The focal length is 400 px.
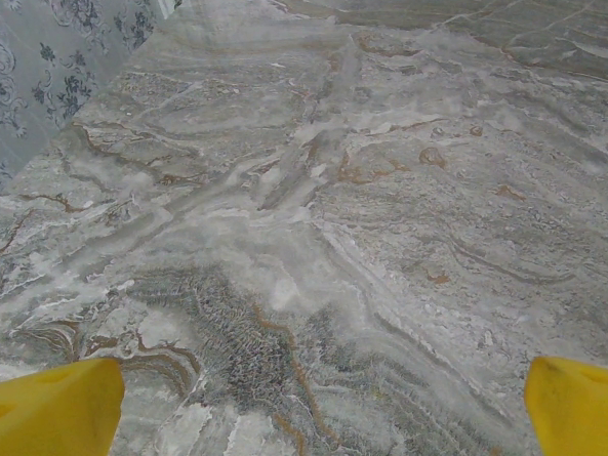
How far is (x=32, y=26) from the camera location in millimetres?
302

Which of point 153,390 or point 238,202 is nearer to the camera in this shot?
point 153,390

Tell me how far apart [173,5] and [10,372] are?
40.1 cm

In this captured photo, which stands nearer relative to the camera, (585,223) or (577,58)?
(585,223)

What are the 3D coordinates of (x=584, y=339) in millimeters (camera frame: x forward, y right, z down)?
(145, 105, 42)

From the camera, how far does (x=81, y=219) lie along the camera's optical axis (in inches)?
8.35

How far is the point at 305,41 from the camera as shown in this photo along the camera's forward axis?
30.5 cm

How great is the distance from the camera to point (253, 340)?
16.0 cm

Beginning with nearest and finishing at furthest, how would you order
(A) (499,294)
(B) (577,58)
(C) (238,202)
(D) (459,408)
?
(D) (459,408) < (A) (499,294) < (C) (238,202) < (B) (577,58)

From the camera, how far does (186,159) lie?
234mm

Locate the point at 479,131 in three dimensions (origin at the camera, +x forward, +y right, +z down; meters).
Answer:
(0.223, 0.098, -0.054)

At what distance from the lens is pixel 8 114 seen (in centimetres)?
29.2

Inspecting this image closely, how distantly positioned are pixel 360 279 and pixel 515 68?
0.190m

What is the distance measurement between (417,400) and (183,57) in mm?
288

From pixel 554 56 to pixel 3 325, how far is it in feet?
1.135

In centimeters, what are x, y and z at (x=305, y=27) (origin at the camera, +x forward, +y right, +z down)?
(32.0, 0.1, -16.0)

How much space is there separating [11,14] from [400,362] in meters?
0.342

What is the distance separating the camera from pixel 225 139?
0.792 ft

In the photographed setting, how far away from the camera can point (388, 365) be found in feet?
0.486

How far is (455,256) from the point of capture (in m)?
0.174

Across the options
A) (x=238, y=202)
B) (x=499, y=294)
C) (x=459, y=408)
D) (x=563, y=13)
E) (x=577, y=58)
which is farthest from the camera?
(x=563, y=13)

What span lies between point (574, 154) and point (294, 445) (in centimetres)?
19.5
